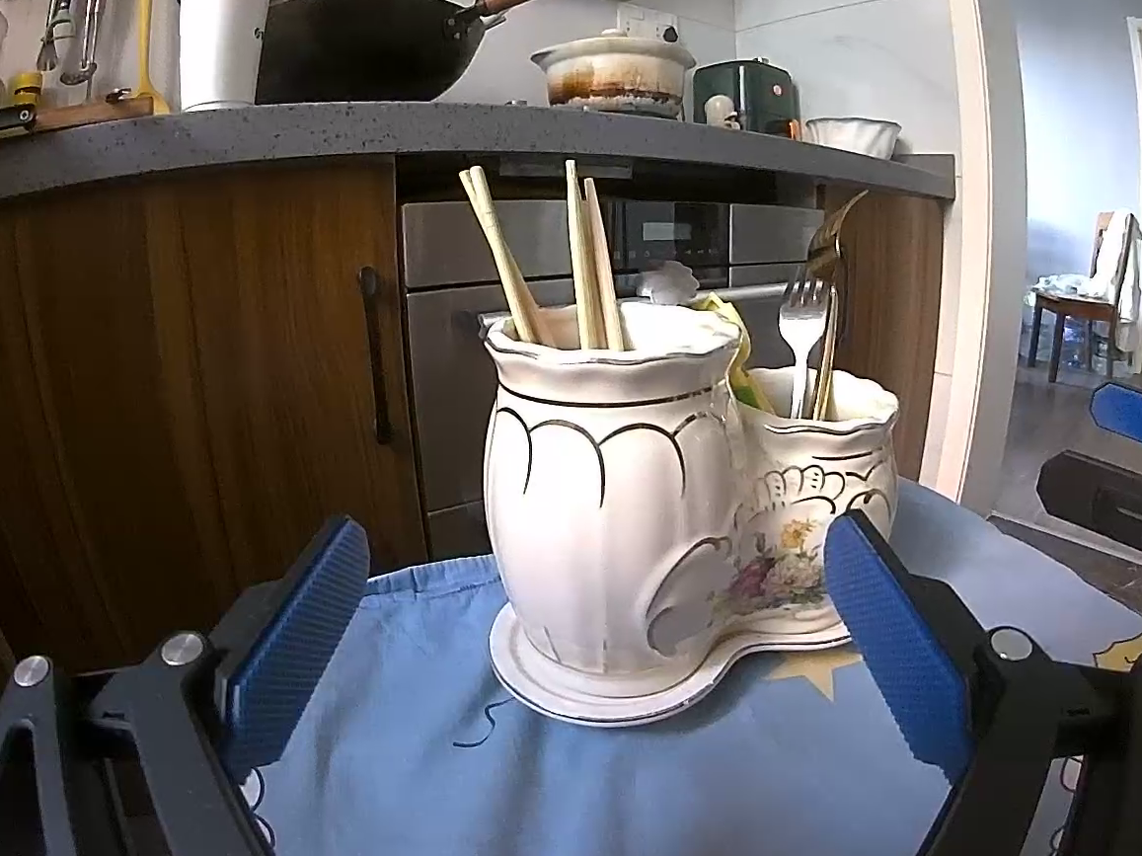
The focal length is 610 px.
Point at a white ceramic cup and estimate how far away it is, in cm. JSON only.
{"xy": [611, 476], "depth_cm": 17.2}
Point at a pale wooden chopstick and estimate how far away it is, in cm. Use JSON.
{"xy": [595, 212], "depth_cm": 24.1}
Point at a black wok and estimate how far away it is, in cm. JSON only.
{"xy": [348, 35], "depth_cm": 57.2}
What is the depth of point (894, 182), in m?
0.871
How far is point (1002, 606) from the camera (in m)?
0.247
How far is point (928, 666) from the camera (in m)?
0.066
